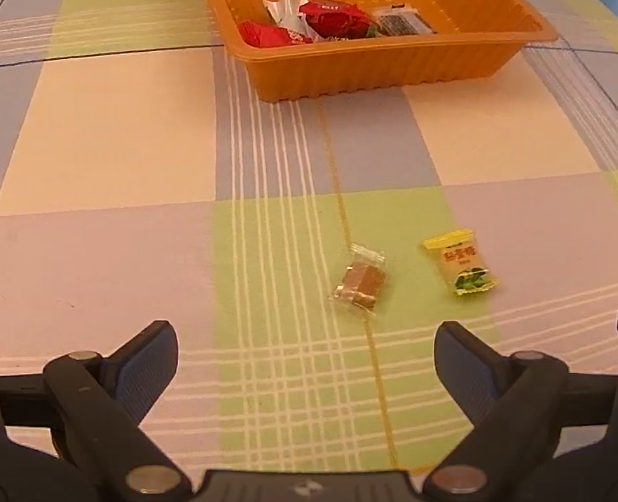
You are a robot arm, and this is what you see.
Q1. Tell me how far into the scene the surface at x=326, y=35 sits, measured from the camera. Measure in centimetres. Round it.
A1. Approx. 39 cm.

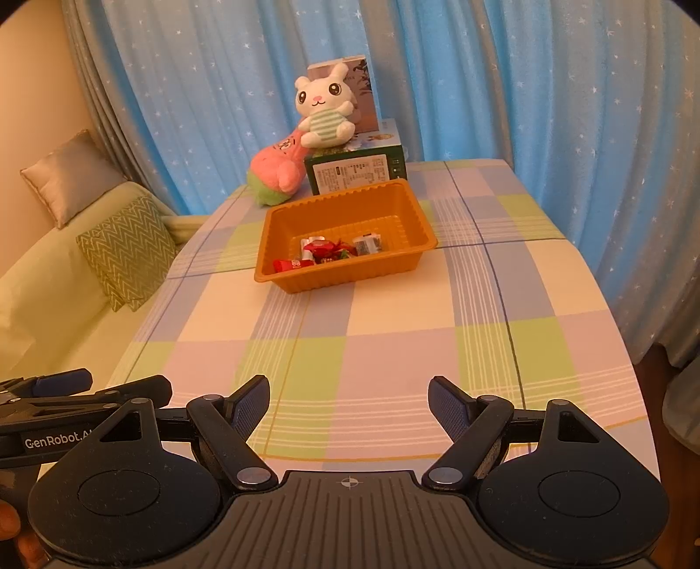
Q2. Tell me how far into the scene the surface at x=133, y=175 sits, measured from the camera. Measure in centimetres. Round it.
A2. Approx. 132 cm.

